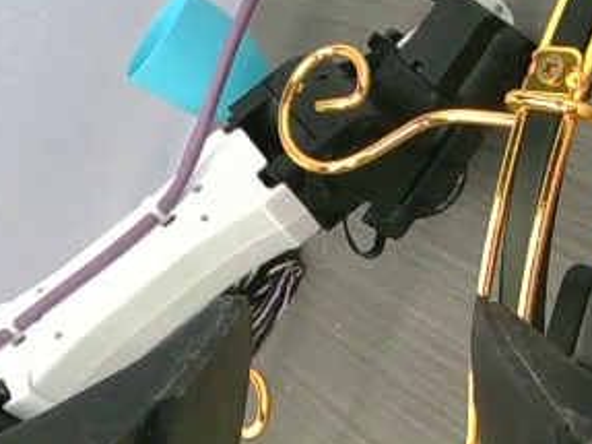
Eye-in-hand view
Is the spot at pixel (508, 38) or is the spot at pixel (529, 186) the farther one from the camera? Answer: My answer is the spot at pixel (508, 38).
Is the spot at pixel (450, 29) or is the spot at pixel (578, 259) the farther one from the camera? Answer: My answer is the spot at pixel (578, 259).
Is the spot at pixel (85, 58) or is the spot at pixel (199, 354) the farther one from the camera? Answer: My answer is the spot at pixel (85, 58).
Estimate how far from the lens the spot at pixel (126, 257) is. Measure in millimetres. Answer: Close to 427 millimeters.
